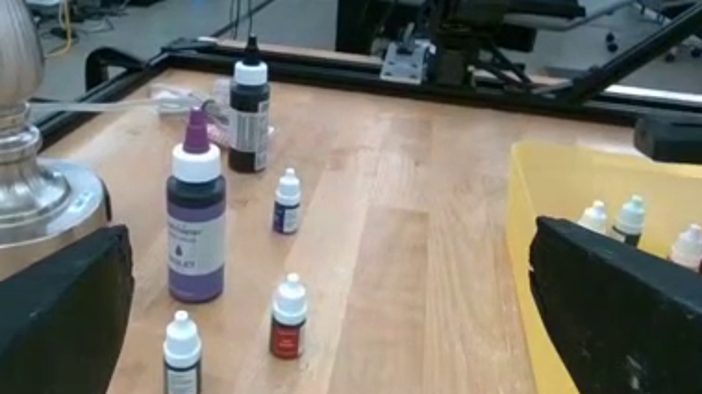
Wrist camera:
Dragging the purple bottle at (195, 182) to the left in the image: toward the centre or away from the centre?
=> Away from the centre
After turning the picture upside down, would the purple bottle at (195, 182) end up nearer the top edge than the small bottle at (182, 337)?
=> No
